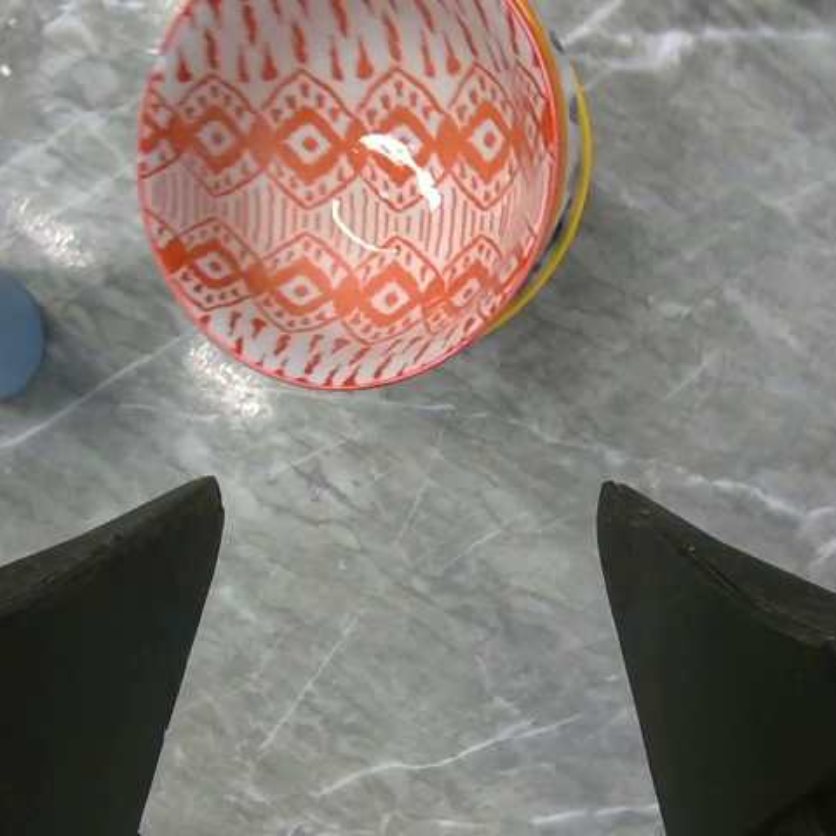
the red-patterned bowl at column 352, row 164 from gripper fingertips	12.5 centimeters
